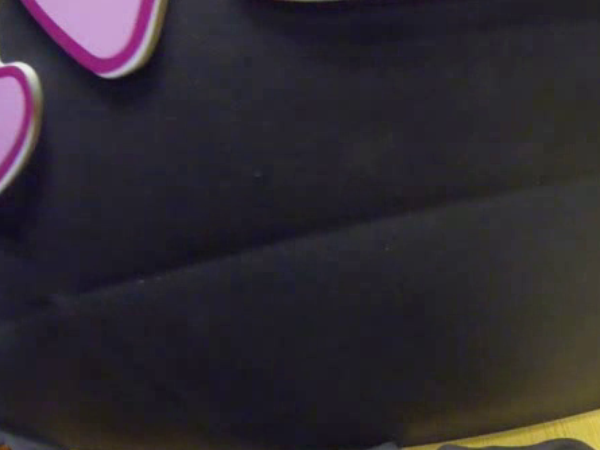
Which object, pixel (393, 271) or pixel (561, 380), has more distance to the camera?
My answer is pixel (561, 380).

What distance separates pixel (267, 216) from the camera?
Close to 156 mm.

If you measured from the camera, would pixel (442, 235) or pixel (153, 272) be closer?
pixel (442, 235)

In this picture, how far from the camera is pixel (281, 421)?
It's 252 mm away.

how far away is pixel (508, 368) from the camera in this shot
Depth: 193 mm.

how far is pixel (281, 421) from pixel (442, 235) in real life
182 mm

